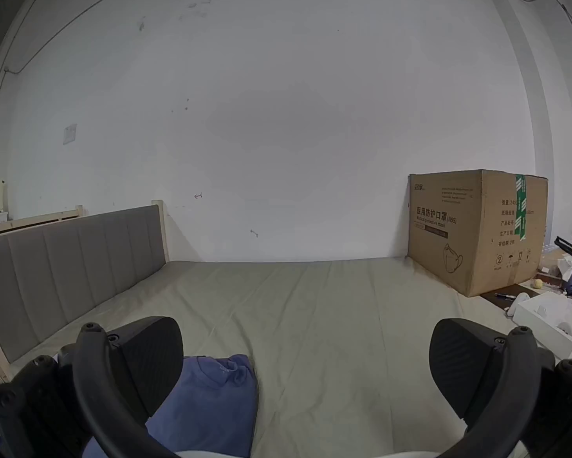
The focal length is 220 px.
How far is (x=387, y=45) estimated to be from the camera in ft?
3.281

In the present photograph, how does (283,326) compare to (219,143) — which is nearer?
(283,326)

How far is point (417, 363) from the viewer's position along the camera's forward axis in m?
0.417

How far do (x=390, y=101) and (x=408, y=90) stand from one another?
0.538 ft

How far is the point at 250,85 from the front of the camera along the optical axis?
1127 mm

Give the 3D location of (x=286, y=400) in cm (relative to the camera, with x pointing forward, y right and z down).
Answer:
(37.6, -0.7, 35.4)

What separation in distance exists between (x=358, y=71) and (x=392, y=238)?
1043mm

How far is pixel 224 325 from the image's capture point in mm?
655

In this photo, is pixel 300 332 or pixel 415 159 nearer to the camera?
pixel 300 332

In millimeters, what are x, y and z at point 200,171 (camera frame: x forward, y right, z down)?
(1236, -514, -330)

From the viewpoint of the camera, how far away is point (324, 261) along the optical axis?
1287 mm

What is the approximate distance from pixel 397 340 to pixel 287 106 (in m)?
1.220

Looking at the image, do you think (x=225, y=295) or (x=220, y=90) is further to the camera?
(x=220, y=90)

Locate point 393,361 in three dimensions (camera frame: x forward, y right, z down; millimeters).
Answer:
(444, 252, 333)

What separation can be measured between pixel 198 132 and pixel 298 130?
0.601 meters

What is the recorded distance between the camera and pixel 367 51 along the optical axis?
102.7 centimetres

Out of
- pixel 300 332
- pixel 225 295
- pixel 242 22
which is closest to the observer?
pixel 300 332

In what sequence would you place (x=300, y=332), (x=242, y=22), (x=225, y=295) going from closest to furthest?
(x=300, y=332) < (x=225, y=295) < (x=242, y=22)

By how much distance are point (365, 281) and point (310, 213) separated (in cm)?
49.8

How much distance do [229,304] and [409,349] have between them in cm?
61.9

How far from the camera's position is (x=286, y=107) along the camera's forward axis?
114.1 centimetres

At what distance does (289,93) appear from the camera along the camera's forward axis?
112.4 centimetres

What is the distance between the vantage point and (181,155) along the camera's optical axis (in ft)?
4.017
